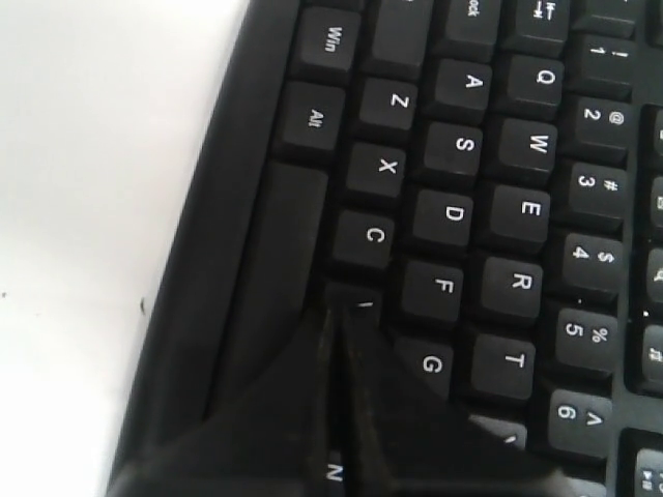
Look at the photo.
The camera is separated from the point at (x=174, y=194) by 6.0 inches.
From the lens, the point at (x=572, y=265) is about 5.1 inches away.
From the point at (x=572, y=265) to the point at (x=345, y=233) it is 2.3 inches.
The camera depth at the point at (x=645, y=216) is 5.2 inches.
Relative to the camera, the point at (x=567, y=323) sits at a depth of 5.0 inches.
distance from the point at (x=491, y=357) to the point at (x=645, y=216) is roughly 2.2 inches
The point at (x=345, y=233) lies at roughly 5.2 inches from the camera.
